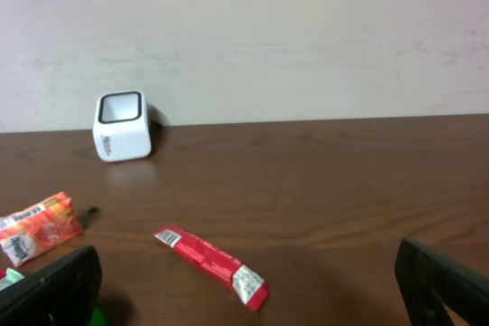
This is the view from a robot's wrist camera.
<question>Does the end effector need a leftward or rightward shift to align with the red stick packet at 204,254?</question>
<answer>Left.</answer>
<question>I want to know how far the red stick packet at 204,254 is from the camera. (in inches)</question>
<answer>11.5 in.</answer>
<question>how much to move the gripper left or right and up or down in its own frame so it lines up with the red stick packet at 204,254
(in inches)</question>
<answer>Left: 1.5 in / down: 5.3 in.</answer>
